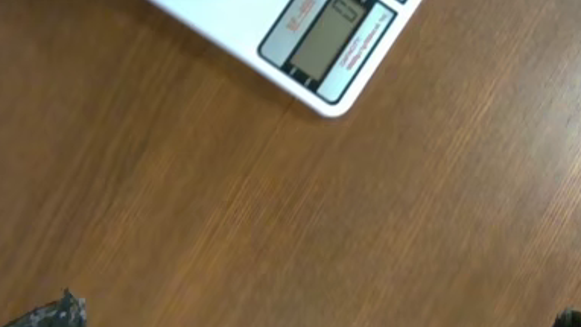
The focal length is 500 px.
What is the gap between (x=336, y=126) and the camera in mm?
297

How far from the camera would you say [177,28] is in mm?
308

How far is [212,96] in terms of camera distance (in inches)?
11.95

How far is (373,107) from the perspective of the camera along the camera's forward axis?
0.297m

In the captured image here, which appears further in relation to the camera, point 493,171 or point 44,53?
point 44,53

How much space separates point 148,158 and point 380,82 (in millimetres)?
148

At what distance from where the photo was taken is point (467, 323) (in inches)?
11.22

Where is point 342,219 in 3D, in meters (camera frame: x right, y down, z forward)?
(0.032, 0.033, 0.294)

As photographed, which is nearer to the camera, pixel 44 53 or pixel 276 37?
pixel 276 37

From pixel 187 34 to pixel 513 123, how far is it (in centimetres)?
20.6

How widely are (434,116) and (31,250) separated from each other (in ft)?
0.834

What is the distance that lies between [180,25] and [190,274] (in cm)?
15.1

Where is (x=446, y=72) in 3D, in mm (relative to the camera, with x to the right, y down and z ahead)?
(96, -56, 295)

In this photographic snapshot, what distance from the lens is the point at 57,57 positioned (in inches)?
12.25

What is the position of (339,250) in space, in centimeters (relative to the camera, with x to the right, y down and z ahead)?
(3.0, 5.1, 29.2)

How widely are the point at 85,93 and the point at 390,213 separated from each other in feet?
0.650

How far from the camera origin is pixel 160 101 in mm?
305

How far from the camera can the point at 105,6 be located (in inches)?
12.26

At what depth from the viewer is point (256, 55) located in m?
0.281

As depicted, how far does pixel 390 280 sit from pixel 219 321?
10.3 cm
